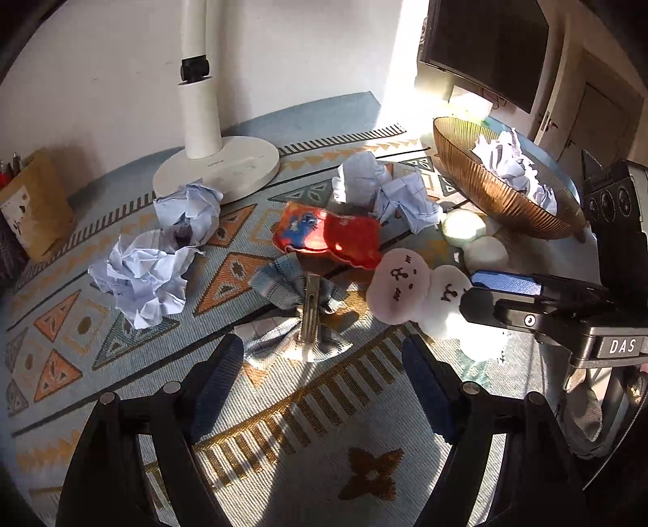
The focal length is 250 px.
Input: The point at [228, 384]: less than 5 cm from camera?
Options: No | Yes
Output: No
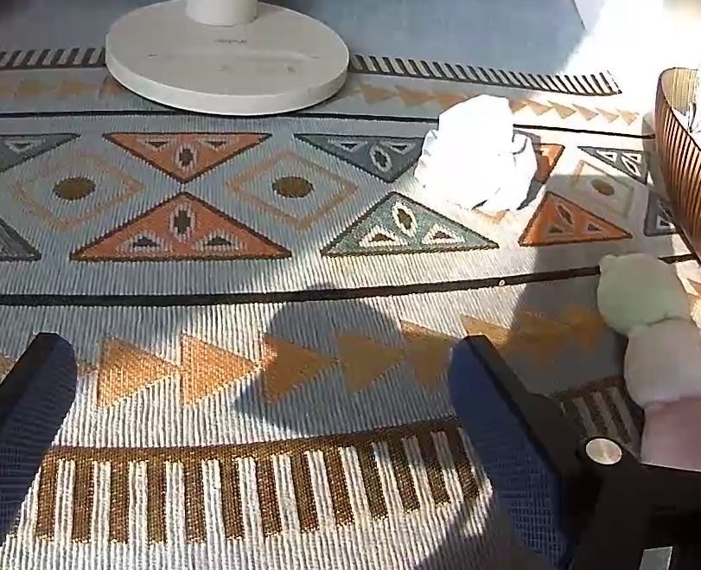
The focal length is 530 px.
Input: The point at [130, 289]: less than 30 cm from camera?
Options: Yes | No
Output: Yes
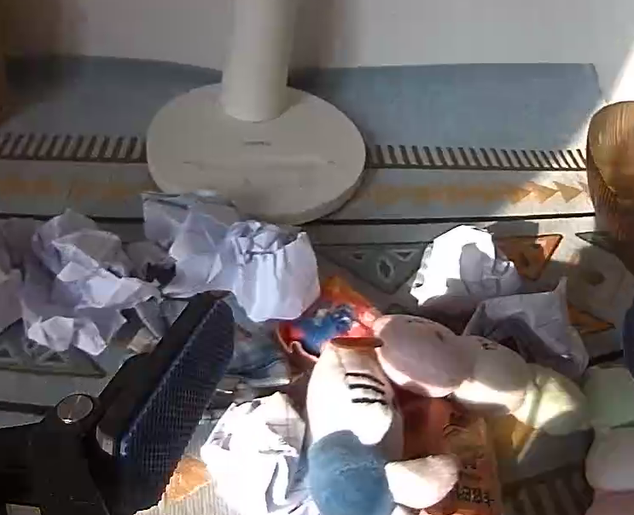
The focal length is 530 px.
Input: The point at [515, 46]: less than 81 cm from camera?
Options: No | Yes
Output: Yes
